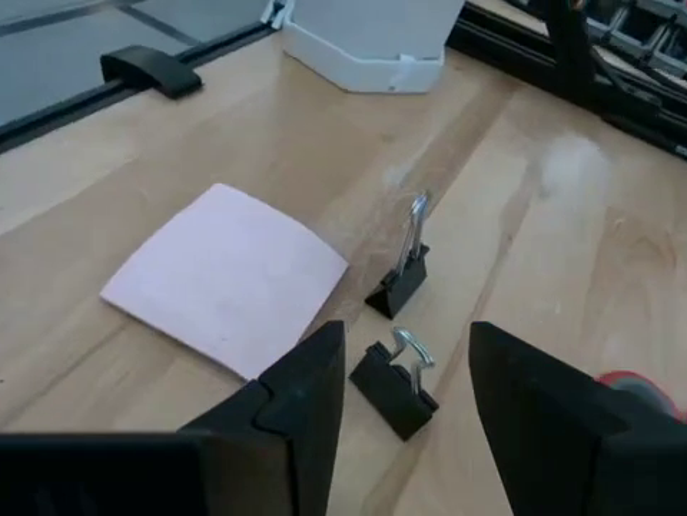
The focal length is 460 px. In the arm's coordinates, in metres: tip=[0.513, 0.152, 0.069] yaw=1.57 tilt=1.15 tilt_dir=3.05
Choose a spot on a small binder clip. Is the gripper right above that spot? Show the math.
Small binder clip: pixel (390, 386)
Spot straight below the gripper: (348, 458)
Offset right in the picture ≈ 0.012 m
Offset up in the picture ≈ 0.022 m
Picture right, in the arm's axes = (cos(yaw), sin(yaw)) = (cos(1.57), sin(1.57)) = (0.001, 1.000)
Picture up, in the arm's axes = (-sin(yaw), cos(yaw)) = (-1.000, 0.001)
Move = offset right × picture right + offset up × picture up = 0.012 × (0.001, 1.000) + 0.022 × (-1.000, 0.001) = (-0.022, 0.012) m
New position = tip + move = (0.513, 0.152) + (-0.022, 0.012) = (0.491, 0.164) m
Distance to move = √((-0.022)² + 0.012²) = 0.025 m
Lined up (within 0.02 m)? 0.025 ≥ 0.02, so no
